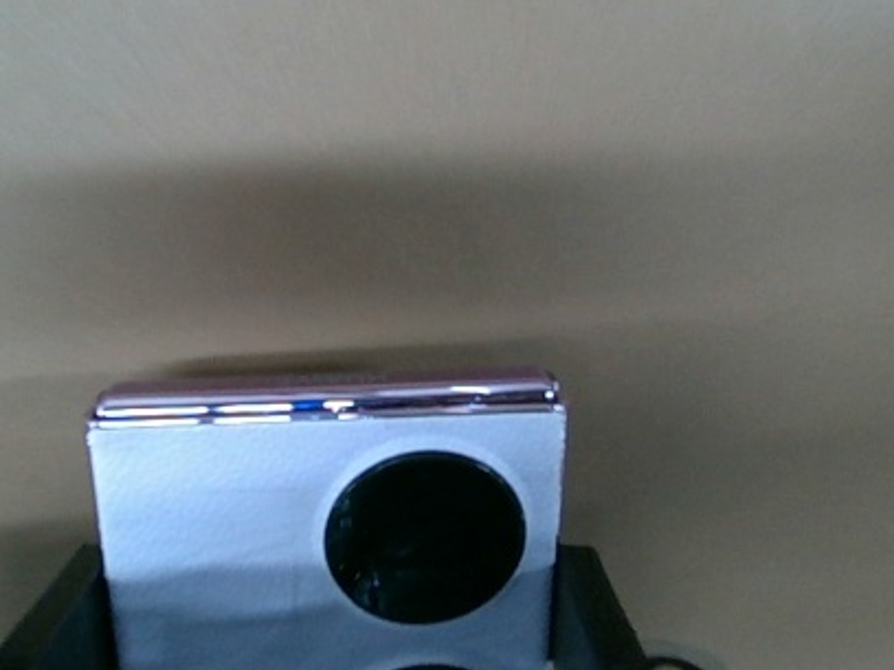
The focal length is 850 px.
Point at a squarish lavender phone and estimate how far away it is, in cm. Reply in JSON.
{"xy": [330, 534], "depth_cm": 13.4}
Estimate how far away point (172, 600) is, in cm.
13.6
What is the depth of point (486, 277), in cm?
17.3
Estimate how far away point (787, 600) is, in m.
0.203
